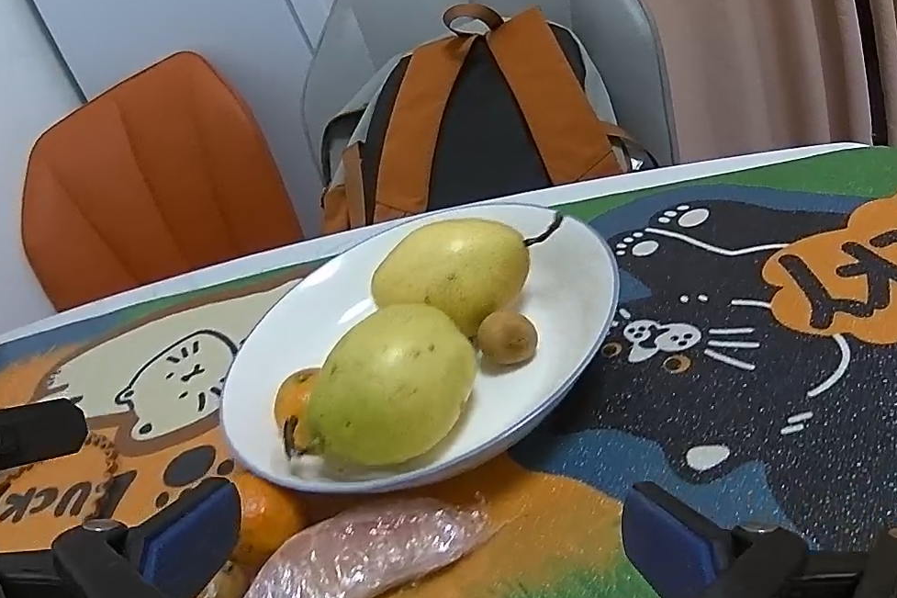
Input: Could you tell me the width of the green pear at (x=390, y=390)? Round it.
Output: ~6 cm
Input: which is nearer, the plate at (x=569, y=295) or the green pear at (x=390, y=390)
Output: The green pear
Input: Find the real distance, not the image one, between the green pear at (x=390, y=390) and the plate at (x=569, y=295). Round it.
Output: ~11 cm
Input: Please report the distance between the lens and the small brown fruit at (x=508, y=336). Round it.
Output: ~32 cm
